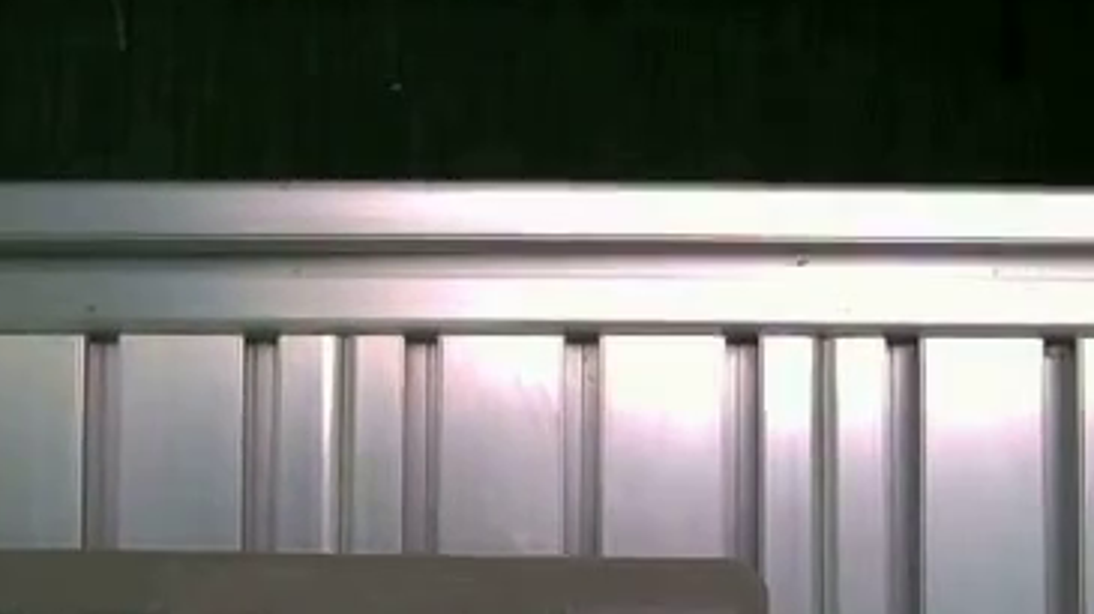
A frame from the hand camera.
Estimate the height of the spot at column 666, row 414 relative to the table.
0.0 cm
